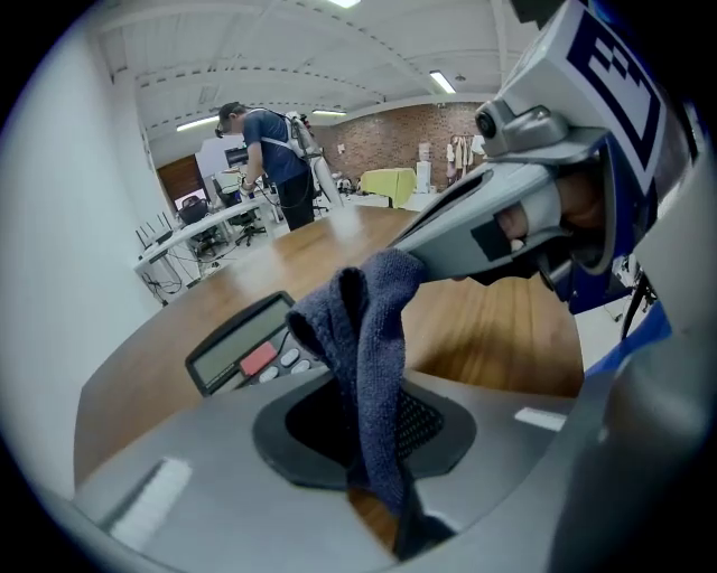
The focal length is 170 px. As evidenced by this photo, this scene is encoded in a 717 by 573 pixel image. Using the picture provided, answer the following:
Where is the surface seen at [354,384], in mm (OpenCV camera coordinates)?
(-2, 52, 80)

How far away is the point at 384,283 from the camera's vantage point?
0.091m

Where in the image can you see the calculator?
[240, 344]

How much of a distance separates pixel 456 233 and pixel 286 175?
1.033 m

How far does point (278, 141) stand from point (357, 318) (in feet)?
3.472

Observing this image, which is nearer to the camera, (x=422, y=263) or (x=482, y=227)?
(x=482, y=227)

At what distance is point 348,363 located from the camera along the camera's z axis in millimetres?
80

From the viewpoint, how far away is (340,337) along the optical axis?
0.263 feet

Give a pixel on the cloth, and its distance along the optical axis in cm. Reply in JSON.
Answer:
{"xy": [368, 347], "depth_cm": 7.6}

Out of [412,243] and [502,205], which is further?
[412,243]

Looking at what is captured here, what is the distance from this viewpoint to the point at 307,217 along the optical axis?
1.008 meters

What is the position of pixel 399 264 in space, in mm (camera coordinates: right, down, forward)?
(23, -11, 94)

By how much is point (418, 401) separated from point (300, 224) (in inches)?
43.97

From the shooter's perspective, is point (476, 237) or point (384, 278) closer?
point (476, 237)

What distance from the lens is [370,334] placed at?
78mm

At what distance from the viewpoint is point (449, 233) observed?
0.069 meters

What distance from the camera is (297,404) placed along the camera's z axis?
6.1 centimetres

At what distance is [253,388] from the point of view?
67 mm
